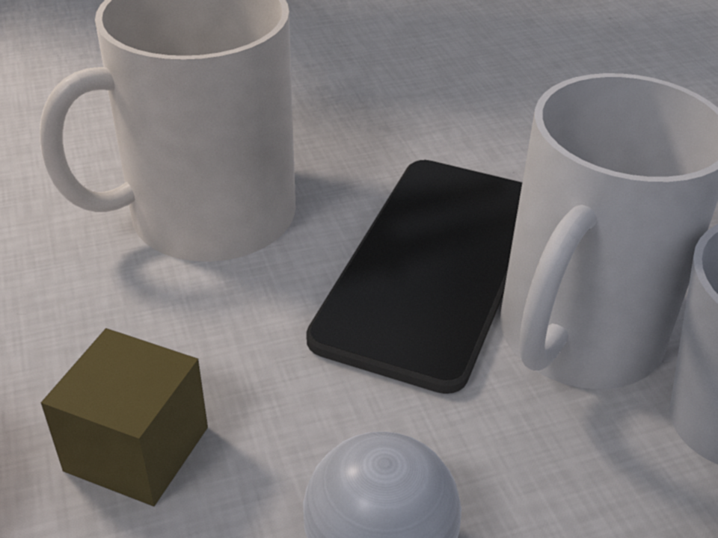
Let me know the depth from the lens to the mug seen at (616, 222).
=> approximately 34.3cm
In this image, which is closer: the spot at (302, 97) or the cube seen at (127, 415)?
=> the cube seen at (127, 415)
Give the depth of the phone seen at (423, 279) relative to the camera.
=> approximately 44.2cm
